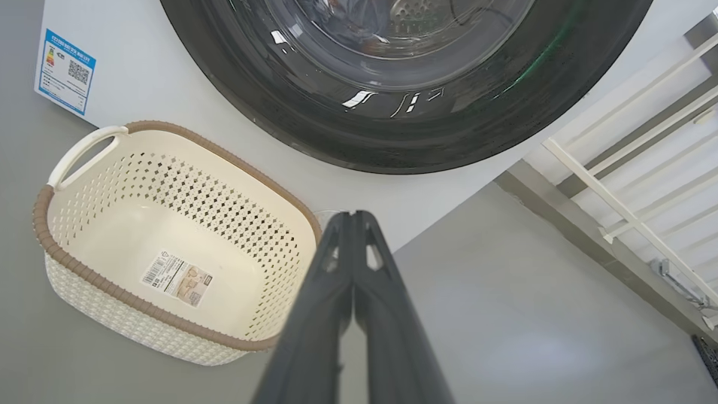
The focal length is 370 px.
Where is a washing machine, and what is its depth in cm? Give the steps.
Location: (375, 35)
Opposite edges: (34, 71), (634, 71)
Span in pixels = 634 − 34 = 600 px
True span ≈ 72.9 cm
Distance = focal length × true span / span in pixels = 370 × 72.9 / 600 = 45.0 cm
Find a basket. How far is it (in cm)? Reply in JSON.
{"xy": [178, 238], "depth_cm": 50.8}
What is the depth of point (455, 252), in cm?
91.6
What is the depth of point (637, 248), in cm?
159.7
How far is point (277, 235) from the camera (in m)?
0.519
